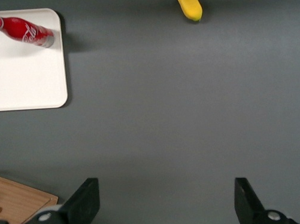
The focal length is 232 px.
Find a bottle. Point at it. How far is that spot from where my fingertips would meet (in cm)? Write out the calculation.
Where the fingertips would meet: pixel (164, 182), depth ~ 15.5 cm
Bottle: pixel (22, 30), depth ~ 50.4 cm
Forward = object depth - fingertip depth = 50.4 - 15.5 = 34.9 cm
Right of the fingertips ~ -33.5 cm
Down from the fingertips ~ -21.3 cm
Straight-line distance = sqrt(forward**2 + right**2 + down**2) = sqrt(34.9**2 + (-33.5)**2 + (-21.3)**2) = 52.9 cm
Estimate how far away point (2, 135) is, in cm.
64.1
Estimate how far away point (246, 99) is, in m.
0.641
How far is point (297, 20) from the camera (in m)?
0.625
